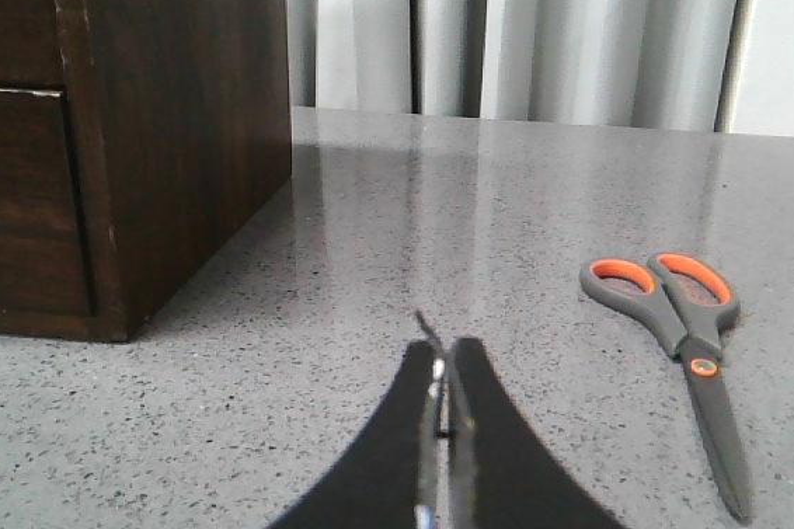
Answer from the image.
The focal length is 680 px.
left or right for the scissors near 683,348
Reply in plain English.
Going by the photo, right.
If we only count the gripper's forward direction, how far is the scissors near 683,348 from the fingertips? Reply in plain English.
Something like 17.1 cm.
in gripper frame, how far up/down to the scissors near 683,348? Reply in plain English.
You'd move 10.3 cm down.
